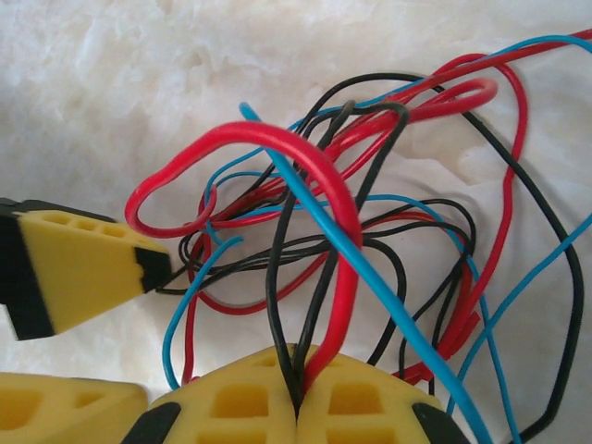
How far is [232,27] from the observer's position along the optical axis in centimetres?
20.6

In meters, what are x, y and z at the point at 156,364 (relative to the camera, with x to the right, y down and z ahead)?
(-0.071, 0.071, 0.185)

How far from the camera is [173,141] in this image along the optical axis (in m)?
0.210

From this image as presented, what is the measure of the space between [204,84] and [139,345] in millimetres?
148

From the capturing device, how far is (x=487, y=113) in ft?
0.446

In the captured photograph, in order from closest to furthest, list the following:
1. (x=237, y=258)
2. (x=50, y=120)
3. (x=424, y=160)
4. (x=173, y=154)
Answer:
(x=424, y=160) < (x=237, y=258) < (x=173, y=154) < (x=50, y=120)

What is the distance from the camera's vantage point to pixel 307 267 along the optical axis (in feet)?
0.512

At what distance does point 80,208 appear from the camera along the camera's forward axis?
0.238 metres

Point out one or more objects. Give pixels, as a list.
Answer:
- cables (342, 250)

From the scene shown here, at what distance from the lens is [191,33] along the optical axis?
0.727 ft

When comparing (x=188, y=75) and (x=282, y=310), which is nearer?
(x=282, y=310)

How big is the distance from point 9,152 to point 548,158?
0.368 metres

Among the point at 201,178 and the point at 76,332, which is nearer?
the point at 201,178

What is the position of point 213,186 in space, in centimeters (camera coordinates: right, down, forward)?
(-4.2, -2.0, 18.6)

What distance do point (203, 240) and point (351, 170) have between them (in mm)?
79

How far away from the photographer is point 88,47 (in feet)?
0.892

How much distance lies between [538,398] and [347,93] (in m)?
0.136

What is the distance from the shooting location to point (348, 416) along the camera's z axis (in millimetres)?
60
